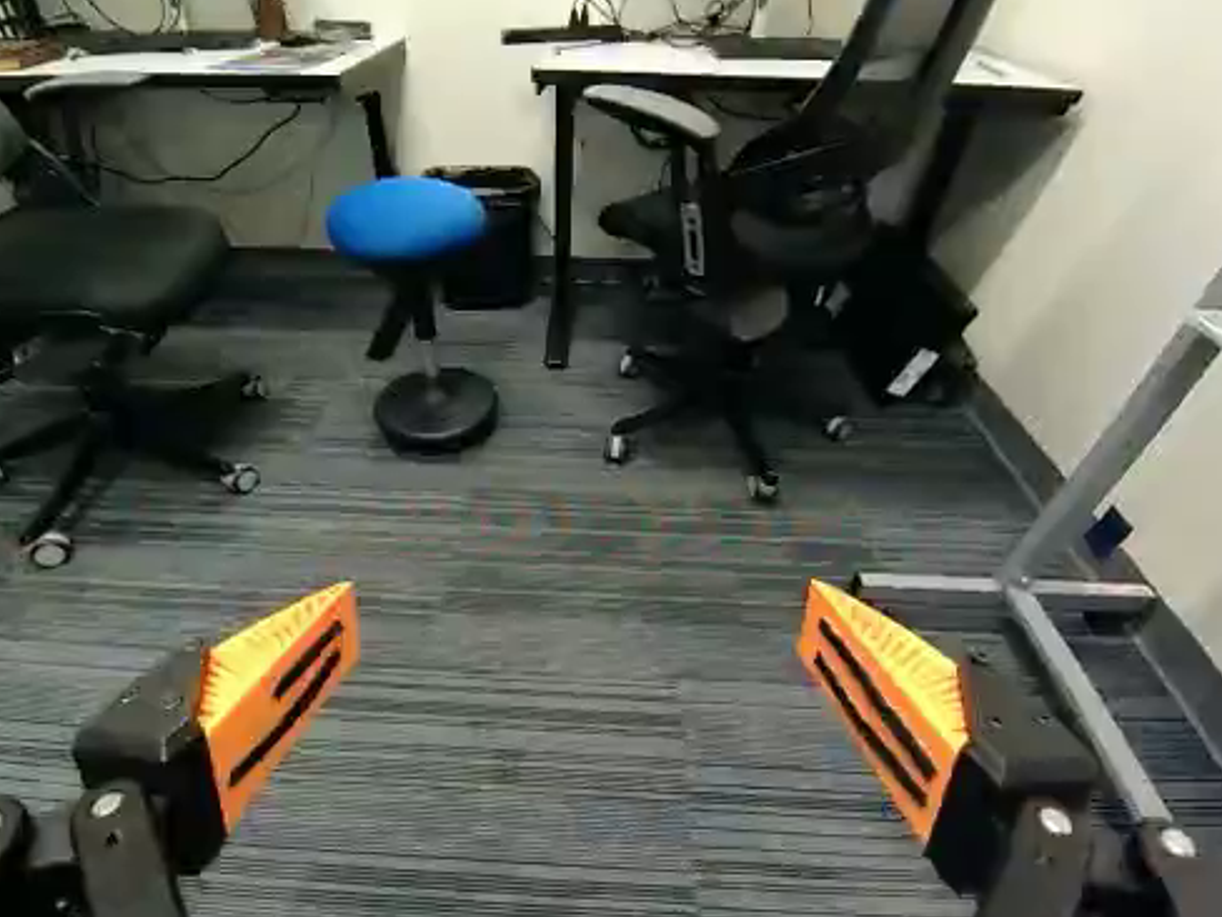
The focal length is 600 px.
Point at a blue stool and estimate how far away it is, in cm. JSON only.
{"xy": [399, 224], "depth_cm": 115.5}
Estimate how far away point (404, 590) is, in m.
1.21
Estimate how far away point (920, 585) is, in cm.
111.7
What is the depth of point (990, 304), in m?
1.62
